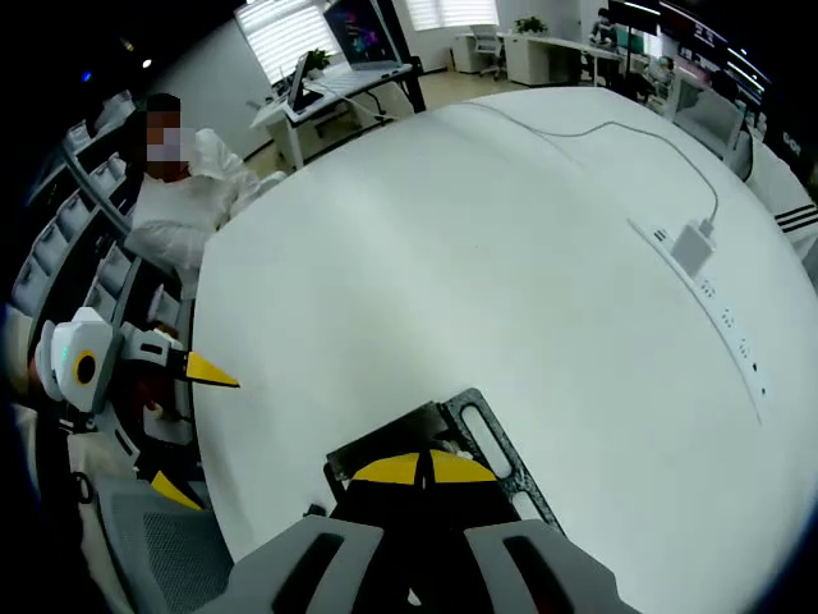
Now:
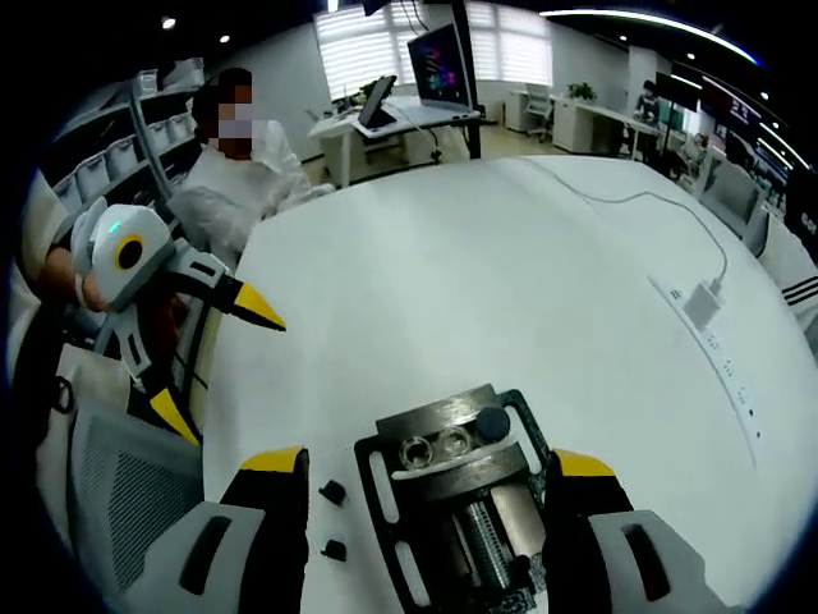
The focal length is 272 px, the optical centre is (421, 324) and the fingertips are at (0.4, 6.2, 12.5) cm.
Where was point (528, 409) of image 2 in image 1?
[488, 407]
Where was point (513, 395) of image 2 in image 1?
[472, 394]
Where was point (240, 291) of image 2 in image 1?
[189, 361]
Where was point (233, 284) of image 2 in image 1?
[180, 356]
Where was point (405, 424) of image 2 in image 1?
[355, 452]
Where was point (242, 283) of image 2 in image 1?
[188, 350]
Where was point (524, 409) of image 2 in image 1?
[483, 408]
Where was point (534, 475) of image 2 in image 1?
[503, 479]
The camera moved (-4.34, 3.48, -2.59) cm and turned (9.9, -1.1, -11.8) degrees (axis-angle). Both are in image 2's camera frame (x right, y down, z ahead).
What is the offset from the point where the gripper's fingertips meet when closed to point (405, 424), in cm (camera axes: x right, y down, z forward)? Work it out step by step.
In image 1: (355, 452)
Lens distortion: too large to triangulate
Depth ~ 16.0 cm
Right of the camera ~ -1.0 cm
Down from the camera ~ 6.2 cm
From the fingertips = (right, down, depth) - fingertips = (-1.0, 6.2, 16.0) - (0.4, 6.2, 12.5) = (-1.4, 0.0, 3.5) cm
If I closed now, would that point be between the fingertips? no
